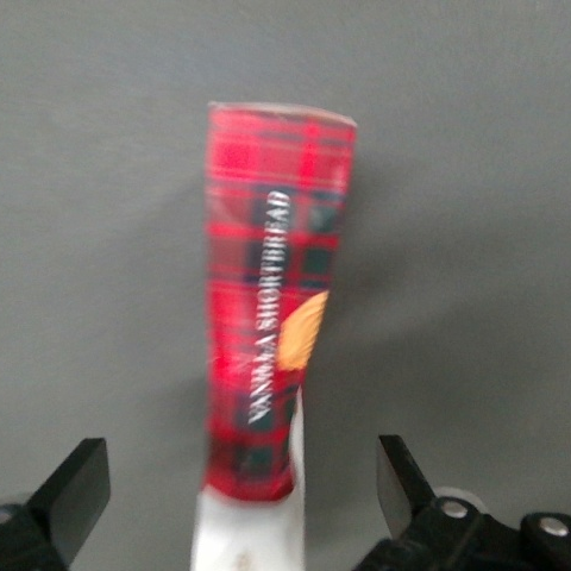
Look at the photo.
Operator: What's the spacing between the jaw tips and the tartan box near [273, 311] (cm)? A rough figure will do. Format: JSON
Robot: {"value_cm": 5}
